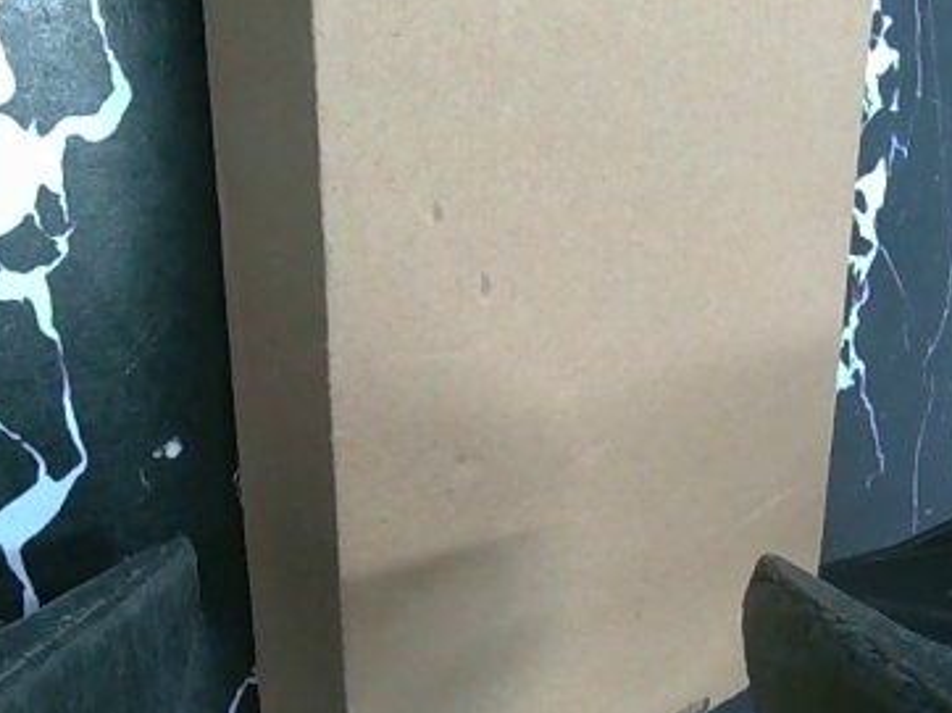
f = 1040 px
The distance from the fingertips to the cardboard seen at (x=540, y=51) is 0.08 m.
